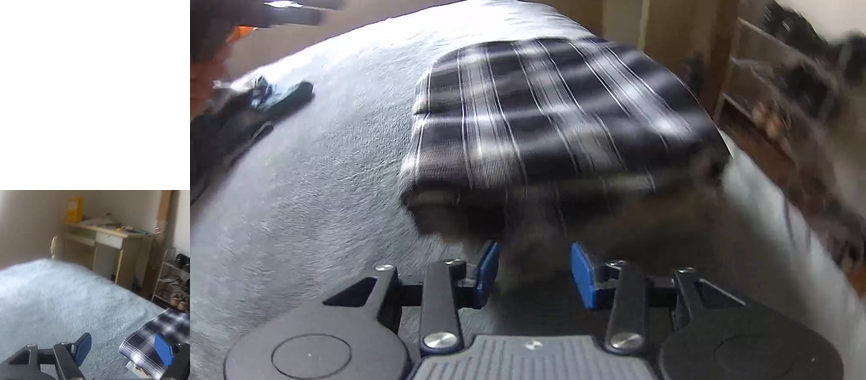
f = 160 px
Work out how far the plaid shirt at (180, 336) is from the camera's viewpoint. In inches, please. Use a full sentence.
The depth at the plaid shirt at (180, 336) is 12.1 inches.
The spot at (74, 226) — depth? In inches, please. Use a full sentence.
From where the picture was taken, the spot at (74, 226) is about 55.5 inches away.
Quick one: the spot at (9, 327) or the spot at (178, 216), which is farther out from the camera? Use a full sentence.
Depth comparison of the spot at (178, 216) and the spot at (9, 327): the farther is the spot at (178, 216).
Let me check the distance from the spot at (182, 238) to the plaid shirt at (180, 336). In inches, please. Use a full sentence.
The segment joining the spot at (182, 238) and the plaid shirt at (180, 336) has a length of 46.0 inches.
From the camera, how far is the spot at (60, 294)? In inches, please. Use a full sentence.
The camera is separated from the spot at (60, 294) by 22.5 inches.
What's the range from the camera to the spot at (138, 272)? In inches, please. Use a full sentence.
The spot at (138, 272) appears at a camera distance of 57.7 inches.
